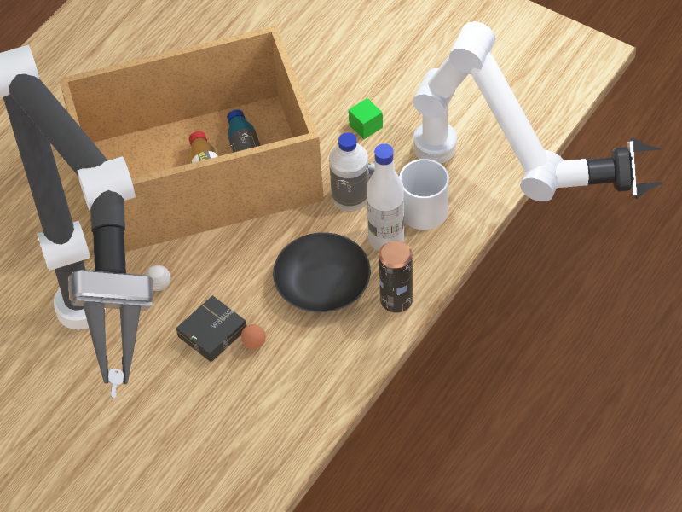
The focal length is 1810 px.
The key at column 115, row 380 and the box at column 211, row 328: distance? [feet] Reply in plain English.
About 1.5 ft.

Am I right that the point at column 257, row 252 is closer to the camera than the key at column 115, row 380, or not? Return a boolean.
False

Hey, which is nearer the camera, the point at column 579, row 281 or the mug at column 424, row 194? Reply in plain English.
The mug at column 424, row 194 sits closer.

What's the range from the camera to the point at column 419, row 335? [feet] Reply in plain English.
9.6 ft, roughly.

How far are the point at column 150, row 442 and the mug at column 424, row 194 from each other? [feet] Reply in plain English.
2.1 ft

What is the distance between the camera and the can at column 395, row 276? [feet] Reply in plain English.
About 9.4 ft from the camera.

